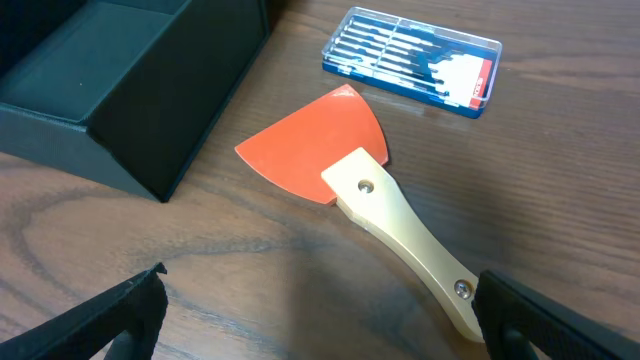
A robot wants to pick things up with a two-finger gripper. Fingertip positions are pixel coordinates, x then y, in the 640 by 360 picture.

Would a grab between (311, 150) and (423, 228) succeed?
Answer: No

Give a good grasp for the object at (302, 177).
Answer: [[337, 230], [405, 179]]

